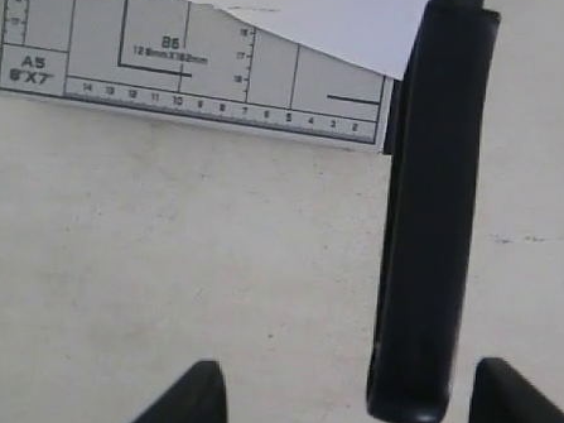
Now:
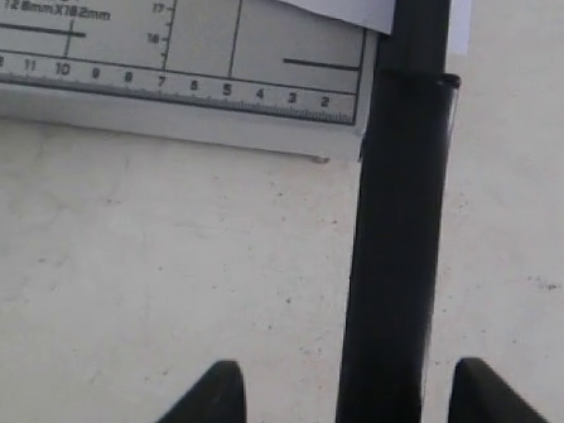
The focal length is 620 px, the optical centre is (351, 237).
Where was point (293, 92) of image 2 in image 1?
[333, 120]
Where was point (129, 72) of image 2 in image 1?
[222, 104]
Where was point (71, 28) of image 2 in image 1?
[181, 70]
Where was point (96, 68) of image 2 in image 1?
[200, 101]
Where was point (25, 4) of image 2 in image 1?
[148, 51]
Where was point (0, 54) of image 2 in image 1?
[134, 89]
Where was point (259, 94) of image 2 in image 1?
[310, 120]
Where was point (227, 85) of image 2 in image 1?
[289, 114]
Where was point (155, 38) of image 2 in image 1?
[239, 79]
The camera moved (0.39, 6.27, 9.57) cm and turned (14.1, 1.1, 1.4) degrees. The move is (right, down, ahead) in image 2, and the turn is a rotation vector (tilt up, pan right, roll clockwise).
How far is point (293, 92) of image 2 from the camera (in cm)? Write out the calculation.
In image 1: (333, 120)
Lens distortion: small
Corrected for the turn = (333, 120) rotated by (-14.1, -1.1, -1.4) degrees = (320, 275)
Shift in y = 275 - 92 = 183 px
Pixels from centre = 275 - 237 = 38 px
Depth = (focal length * move down - pixels from centre * move ahead) / shift = (620 * 6.27 - 38 * 9.57) / 183 = (3887.4 - 363.66) / 183 = 3523.74 / 183 = 19.3 cm
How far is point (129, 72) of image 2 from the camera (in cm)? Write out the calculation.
In image 1: (222, 104)
Lens distortion: small
Corrected for the turn = (222, 104) rotated by (-14.1, -1.1, -1.4) degrees = (211, 262)
Shift in y = 262 - 72 = 190 px
Pixels from centre = 262 - 237 = 25 px
Depth = (focal length * move down - pixels from centre * move ahead) / shift = (620 * 6.27 - 25 * 9.57) / 190 = (3887.4 - 239.25) / 190 = 3648.15 / 190 = 19.2 cm
